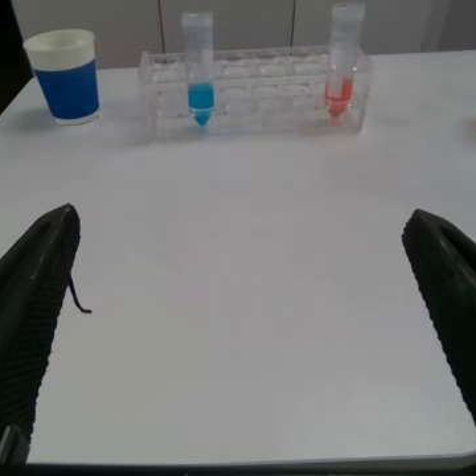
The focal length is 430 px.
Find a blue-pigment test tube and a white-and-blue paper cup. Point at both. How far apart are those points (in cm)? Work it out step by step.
Blue-pigment test tube: at (198, 21), depth ≈ 41.4 cm
White-and-blue paper cup: at (60, 50), depth ≈ 45.1 cm
Gap in the image plane ≈ 14.8 cm
Depth gap = 45.1 - 41.4 = 3.7 cm
Distance = √(gap in the image plane² + depth gap²) = √(14.8² + 3.7²) = 15.3 cm
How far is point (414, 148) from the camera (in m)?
0.435
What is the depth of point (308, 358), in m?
0.256
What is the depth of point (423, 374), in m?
0.245
